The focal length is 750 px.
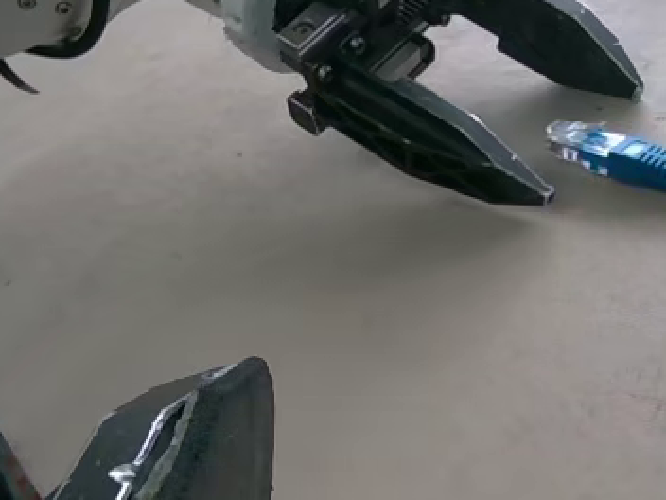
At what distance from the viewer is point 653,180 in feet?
0.649

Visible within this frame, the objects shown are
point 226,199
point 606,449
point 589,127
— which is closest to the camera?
point 606,449

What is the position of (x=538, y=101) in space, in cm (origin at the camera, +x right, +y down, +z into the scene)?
(6.8, -4.9, 24.6)

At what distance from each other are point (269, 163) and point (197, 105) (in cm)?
7.3

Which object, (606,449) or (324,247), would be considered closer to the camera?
(606,449)

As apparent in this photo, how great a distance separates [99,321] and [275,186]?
0.076 meters

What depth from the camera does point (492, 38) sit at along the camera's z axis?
0.281 metres

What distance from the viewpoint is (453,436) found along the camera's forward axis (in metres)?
0.175

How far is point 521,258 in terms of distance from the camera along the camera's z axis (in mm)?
203

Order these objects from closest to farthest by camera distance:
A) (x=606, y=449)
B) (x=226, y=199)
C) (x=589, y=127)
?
(x=606, y=449) → (x=589, y=127) → (x=226, y=199)

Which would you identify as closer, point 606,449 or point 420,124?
point 606,449

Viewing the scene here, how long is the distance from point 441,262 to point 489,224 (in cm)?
1.8

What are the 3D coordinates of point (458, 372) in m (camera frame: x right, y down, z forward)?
(0.032, 0.031, 0.187)

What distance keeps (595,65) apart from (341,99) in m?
0.080

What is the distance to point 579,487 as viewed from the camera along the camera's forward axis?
0.155 meters

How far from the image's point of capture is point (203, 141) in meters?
0.318

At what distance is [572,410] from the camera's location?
0.168 m

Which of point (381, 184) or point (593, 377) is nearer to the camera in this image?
point (593, 377)

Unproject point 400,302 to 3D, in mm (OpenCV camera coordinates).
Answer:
(19, 15, 210)

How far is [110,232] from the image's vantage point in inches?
11.82

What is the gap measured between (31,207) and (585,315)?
0.822ft

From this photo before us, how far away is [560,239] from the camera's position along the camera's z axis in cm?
20.2
